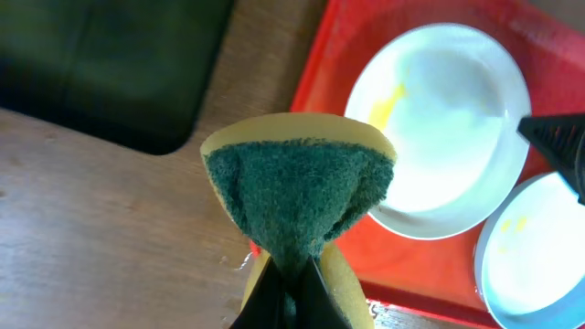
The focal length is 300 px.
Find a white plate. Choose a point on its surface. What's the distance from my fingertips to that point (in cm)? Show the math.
Where the fingertips would meet: at (290, 270), depth ~ 9.5 cm
White plate: at (440, 92), depth ~ 27.5 cm
Ahead = object depth - fingertip depth = 27.5 - 9.5 = 18.0 cm
Right of the fingertips ~ 13.8 cm
Down from the fingertips ~ -10.2 cm
Straight-line distance = sqrt(ahead**2 + right**2 + down**2) = sqrt(18.0**2 + 13.8**2 + (-10.2)**2) = 24.9 cm
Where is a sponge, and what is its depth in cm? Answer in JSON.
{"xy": [299, 167], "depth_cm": 7.4}
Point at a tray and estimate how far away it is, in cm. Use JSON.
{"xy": [415, 273], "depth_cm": 30.2}
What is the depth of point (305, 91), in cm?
25.3
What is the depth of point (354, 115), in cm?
26.0
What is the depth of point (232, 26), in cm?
23.6
